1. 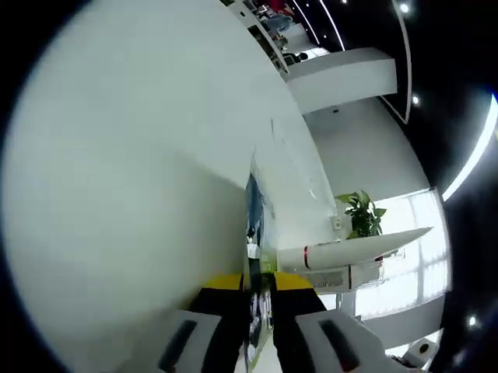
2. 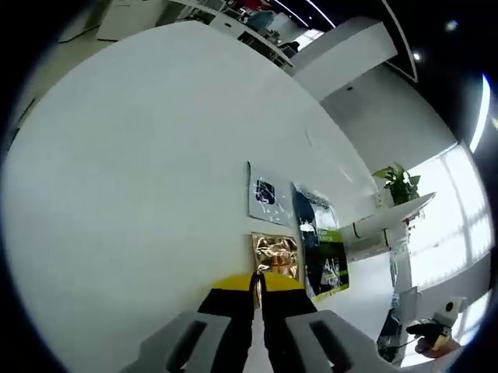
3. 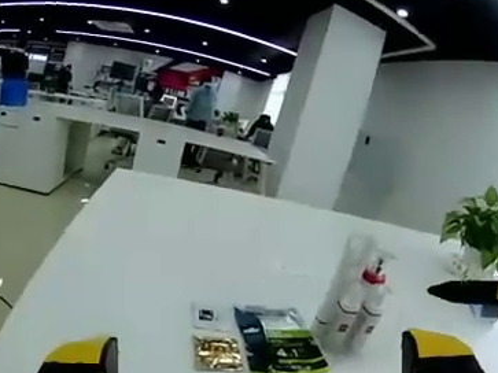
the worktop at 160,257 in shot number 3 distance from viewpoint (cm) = 53.5
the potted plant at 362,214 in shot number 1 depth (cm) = 82.7
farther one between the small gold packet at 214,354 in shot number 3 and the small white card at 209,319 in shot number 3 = small white card
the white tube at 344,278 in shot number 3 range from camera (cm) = 38.7
